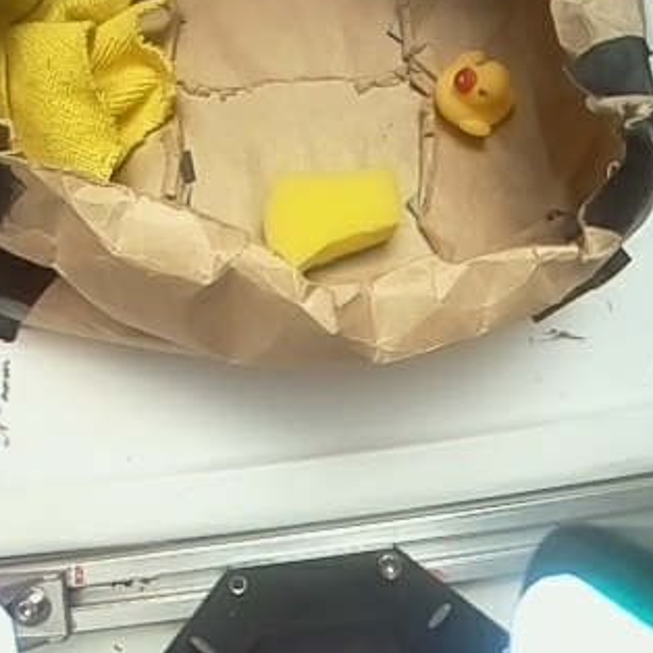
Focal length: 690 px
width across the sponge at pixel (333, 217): 1.4 inches
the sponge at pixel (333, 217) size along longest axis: 2.1 inches
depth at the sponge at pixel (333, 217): 10.5 inches
